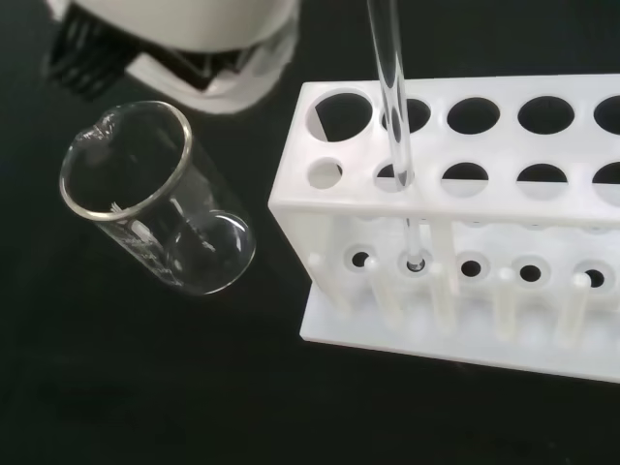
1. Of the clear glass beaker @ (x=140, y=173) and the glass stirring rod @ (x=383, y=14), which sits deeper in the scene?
The clear glass beaker
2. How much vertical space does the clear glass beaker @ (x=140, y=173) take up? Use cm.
9.6 centimeters
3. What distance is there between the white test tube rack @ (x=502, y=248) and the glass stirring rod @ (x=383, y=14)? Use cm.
17.4 centimeters
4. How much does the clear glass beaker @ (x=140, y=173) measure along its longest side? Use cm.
11.2 centimeters
